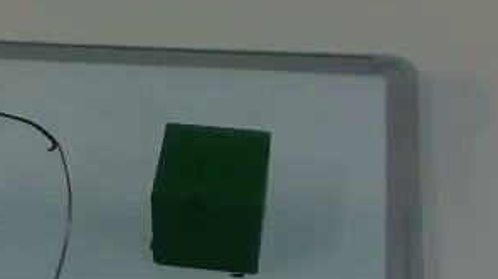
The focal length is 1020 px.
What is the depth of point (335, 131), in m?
0.542
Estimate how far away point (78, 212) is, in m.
0.516
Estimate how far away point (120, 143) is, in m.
0.548
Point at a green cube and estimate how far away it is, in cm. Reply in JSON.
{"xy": [211, 185], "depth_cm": 45.0}
